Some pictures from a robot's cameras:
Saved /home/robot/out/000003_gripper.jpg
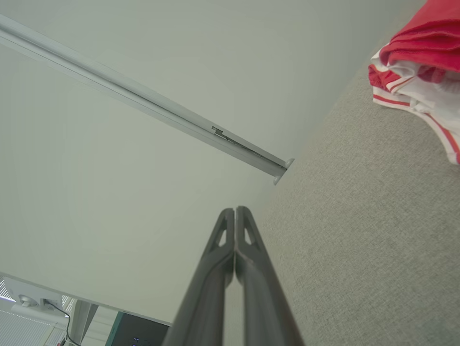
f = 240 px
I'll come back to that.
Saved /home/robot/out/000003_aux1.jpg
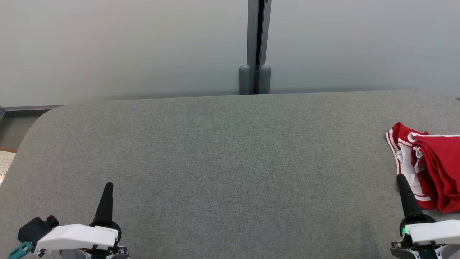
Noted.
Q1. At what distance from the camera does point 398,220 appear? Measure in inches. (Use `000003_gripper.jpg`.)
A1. ~7.2 in

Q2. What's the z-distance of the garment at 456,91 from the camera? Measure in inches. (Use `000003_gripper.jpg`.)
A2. ~6.3 in

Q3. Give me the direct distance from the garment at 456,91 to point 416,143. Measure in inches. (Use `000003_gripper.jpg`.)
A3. ~2.1 in

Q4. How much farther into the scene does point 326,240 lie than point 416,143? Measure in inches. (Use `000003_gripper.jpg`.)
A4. ~1.7 in

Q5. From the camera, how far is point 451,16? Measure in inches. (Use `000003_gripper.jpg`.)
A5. ~5.0 in

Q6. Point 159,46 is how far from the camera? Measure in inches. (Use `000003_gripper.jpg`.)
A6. ~25.2 in

